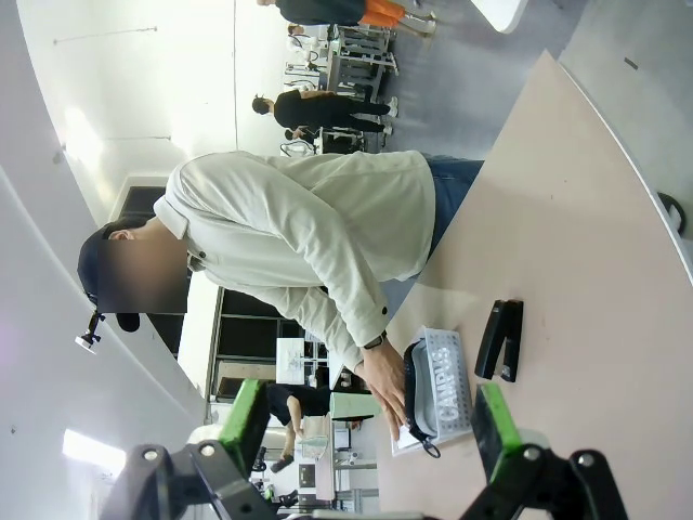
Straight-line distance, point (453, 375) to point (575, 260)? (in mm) 334 mm
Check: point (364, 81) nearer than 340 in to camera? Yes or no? Yes
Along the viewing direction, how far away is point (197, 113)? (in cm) 438.9 cm
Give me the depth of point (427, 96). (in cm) 326.0 cm
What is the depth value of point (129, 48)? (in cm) 348.0 cm
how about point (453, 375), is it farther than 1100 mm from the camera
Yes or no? No
